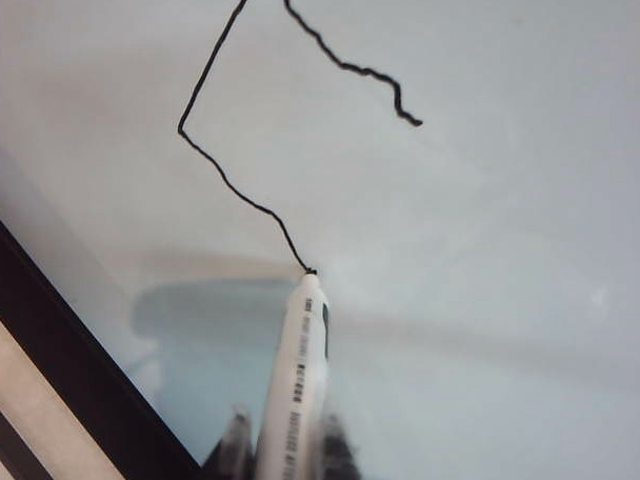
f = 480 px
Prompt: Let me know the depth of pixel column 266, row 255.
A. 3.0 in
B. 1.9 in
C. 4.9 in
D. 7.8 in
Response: D

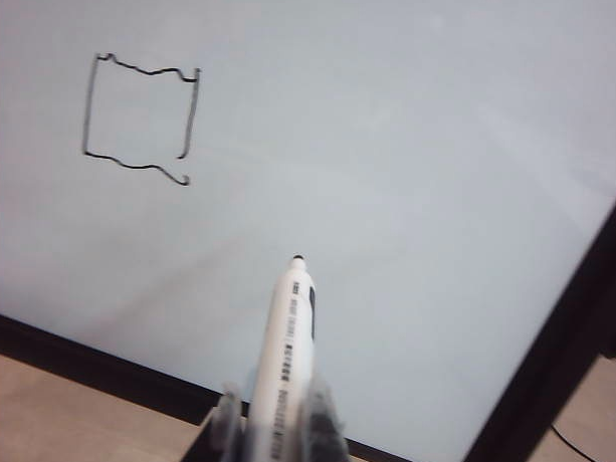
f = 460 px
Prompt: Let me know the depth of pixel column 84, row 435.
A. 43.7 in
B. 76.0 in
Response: A

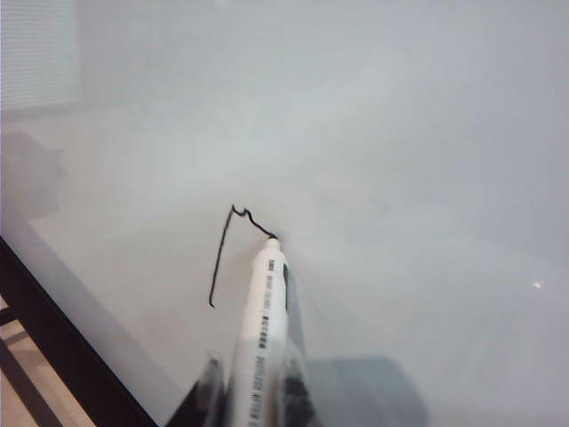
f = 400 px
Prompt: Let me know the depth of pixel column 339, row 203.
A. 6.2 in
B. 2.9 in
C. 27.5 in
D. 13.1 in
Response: A

